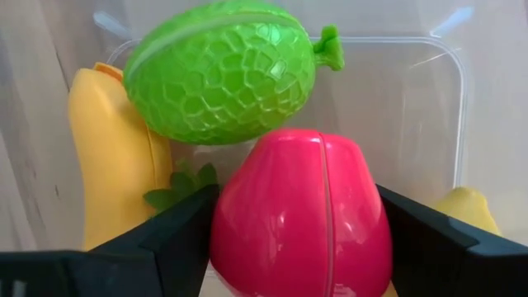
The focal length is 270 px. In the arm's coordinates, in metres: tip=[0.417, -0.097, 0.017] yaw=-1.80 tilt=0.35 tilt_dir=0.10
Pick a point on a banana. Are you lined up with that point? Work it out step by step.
Banana: at (124, 153)
Going straight down, the gripper lands at: (293, 195)
Error right in the picture ≈ -0.060 m
Error up in the picture ≈ 0.018 m
Picture right, in the arm's axes = (cos(yaw), sin(yaw)) = (cos(-1.80), sin(-1.80)) = (-0.227, -0.974)
Picture up, in the arm's axes = (-sin(yaw), cos(yaw)) = (0.974, -0.227)
Move = error right × picture right + error up × picture up = -0.060 × (-0.227, -0.974) + 0.018 × (0.974, -0.227) = (0.031, 0.054) m
Target = tip + move = (0.417, -0.097) + (0.031, 0.054) = (0.448, -0.043) m
Distance to move = √(0.031² + 0.054²) = 0.062 m
Lined up (within 0.02 m)? 0.062 ≥ 0.02, so no
